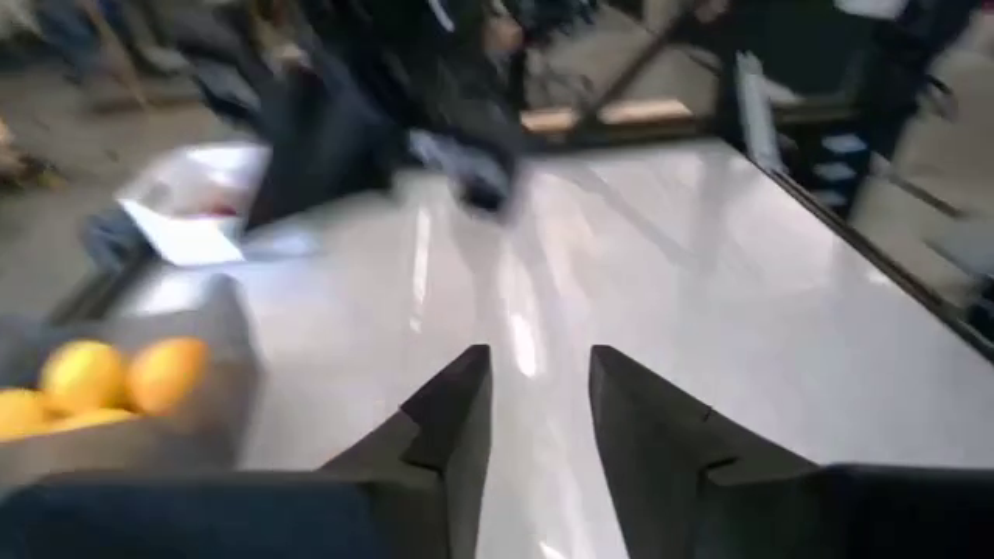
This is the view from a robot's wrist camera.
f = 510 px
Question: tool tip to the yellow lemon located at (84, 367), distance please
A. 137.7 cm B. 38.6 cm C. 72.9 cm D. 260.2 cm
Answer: B.

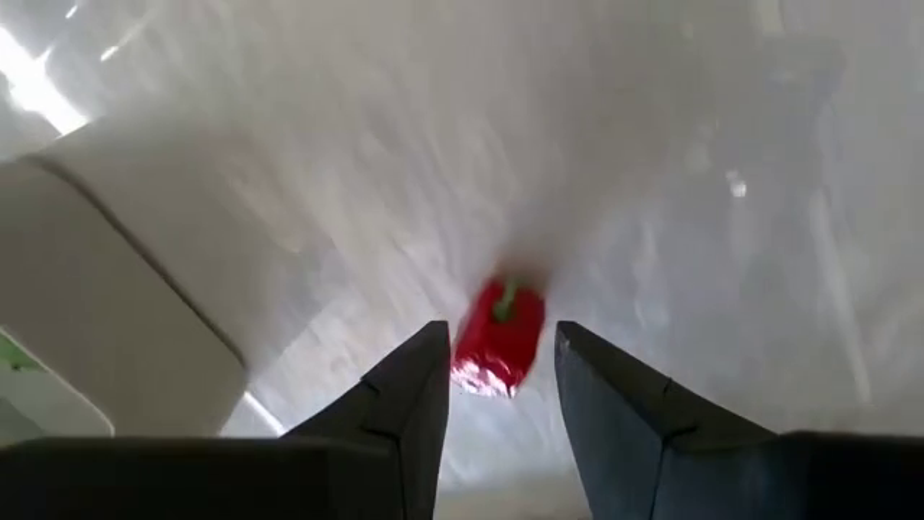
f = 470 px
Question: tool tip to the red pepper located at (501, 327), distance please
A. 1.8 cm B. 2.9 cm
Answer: B.

